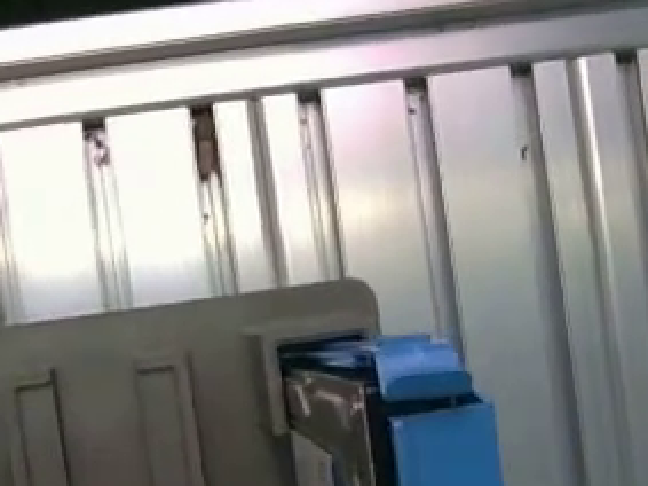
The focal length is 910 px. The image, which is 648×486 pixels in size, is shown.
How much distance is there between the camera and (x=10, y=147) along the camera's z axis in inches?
12.85

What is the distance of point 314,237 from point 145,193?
0.064m

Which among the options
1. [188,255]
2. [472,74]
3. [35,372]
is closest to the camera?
[35,372]

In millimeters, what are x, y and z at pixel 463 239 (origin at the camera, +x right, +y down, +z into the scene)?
(51, -1, 351)

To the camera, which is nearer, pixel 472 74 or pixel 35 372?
pixel 35 372

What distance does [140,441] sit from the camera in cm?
31.3

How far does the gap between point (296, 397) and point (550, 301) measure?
0.130m

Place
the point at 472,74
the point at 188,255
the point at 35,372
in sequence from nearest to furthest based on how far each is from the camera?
the point at 35,372 < the point at 188,255 < the point at 472,74

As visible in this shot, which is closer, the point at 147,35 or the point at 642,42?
the point at 147,35

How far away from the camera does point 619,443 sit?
354 millimetres

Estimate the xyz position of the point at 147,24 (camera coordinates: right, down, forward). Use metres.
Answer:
(-0.065, -0.080, 0.339)

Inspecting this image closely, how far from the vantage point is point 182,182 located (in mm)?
336

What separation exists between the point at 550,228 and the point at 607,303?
1.40 inches

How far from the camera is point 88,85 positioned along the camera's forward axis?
1.098ft

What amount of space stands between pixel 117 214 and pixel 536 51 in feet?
0.548

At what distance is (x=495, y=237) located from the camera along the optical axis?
0.353 m

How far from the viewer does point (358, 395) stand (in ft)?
0.601

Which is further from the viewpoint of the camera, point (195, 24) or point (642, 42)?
point (642, 42)

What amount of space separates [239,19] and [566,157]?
0.433 ft

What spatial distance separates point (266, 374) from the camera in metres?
0.291

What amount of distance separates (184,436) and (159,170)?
9.8 centimetres

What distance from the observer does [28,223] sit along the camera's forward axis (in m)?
0.325

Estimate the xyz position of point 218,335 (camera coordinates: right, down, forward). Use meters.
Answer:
(-0.038, 0.033, 0.323)
